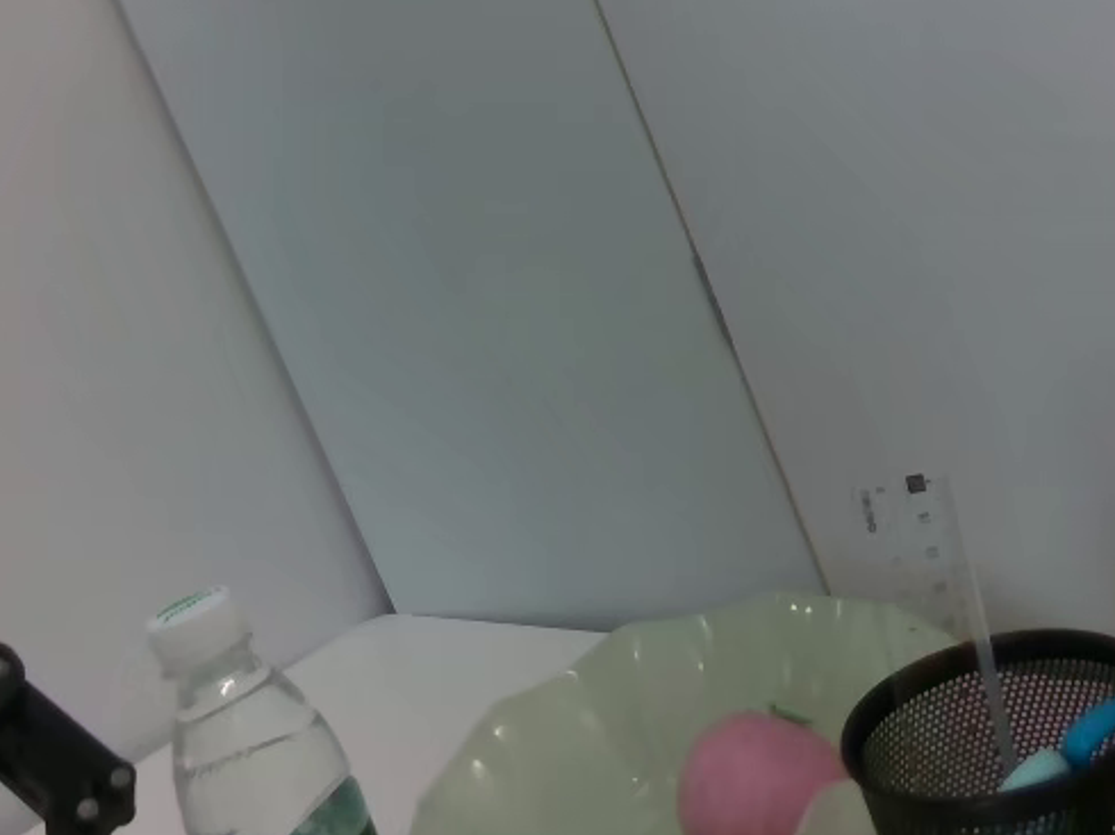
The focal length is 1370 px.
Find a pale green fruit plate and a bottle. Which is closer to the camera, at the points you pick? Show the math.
Pale green fruit plate: pixel (567, 765), depth ≈ 58.6 cm
Bottle: pixel (260, 765), depth ≈ 47.2 cm
Compare the depths: 47.2 < 58.6
Answer: bottle
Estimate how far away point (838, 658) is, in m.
0.570
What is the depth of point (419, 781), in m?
0.705
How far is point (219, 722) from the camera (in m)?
0.475
